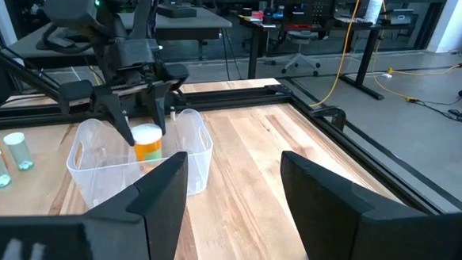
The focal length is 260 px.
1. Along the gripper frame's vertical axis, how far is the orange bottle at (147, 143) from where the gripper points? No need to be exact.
For the arm to point straight at the orange bottle at (147, 143), its up/down shift in gripper coordinates is 10 cm down.
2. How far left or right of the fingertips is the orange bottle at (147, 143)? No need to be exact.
Roughly 10 cm to the left for the orange bottle at (147, 143).
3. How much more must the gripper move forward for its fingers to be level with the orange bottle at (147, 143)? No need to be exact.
21 cm more.
